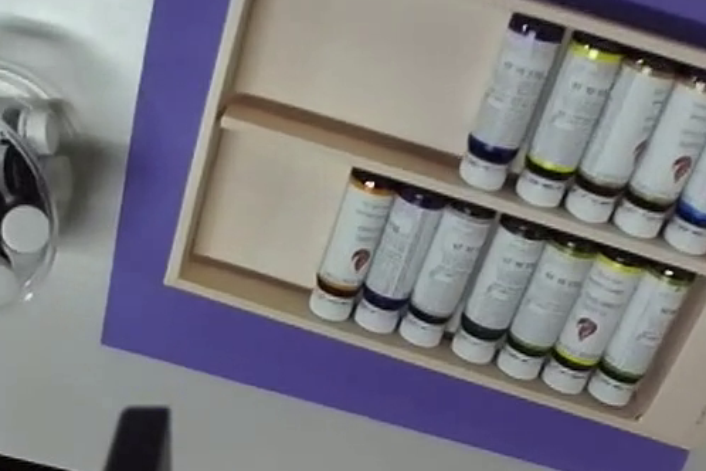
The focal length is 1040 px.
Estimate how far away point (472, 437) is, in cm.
57.6
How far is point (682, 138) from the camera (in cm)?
45.0
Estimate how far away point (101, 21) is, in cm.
49.8
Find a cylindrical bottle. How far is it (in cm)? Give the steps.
Position in the image: (365, 206)
Edges: (328, 320), (376, 176)
Span in the image = √((376 - 328)² + (320 - 176)²) = 152 px
Real span ≈ 7.7 cm
Distance from the camera = focal length · real span / span in the image = 1040 · 7.7 / 152 = 52.7 cm
